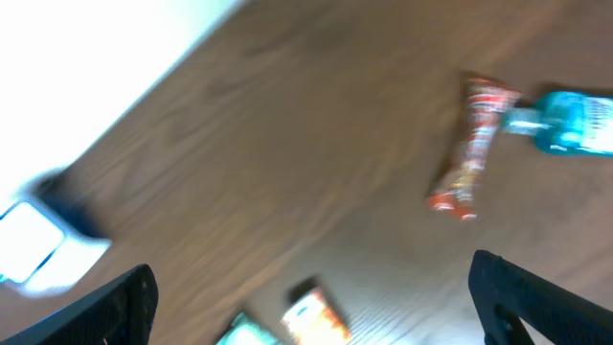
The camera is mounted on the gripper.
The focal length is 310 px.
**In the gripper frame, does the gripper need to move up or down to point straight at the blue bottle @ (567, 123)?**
Move the gripper down.

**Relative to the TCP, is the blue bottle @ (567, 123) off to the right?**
yes

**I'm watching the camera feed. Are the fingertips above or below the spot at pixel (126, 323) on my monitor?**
The fingertips appear above the spot at pixel (126, 323) in the image.

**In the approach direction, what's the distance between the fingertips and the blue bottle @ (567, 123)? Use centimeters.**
About 27.1 centimeters along the axis.

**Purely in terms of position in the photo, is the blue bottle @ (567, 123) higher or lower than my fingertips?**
In the photo, the blue bottle @ (567, 123) appears higher than the fingertips.

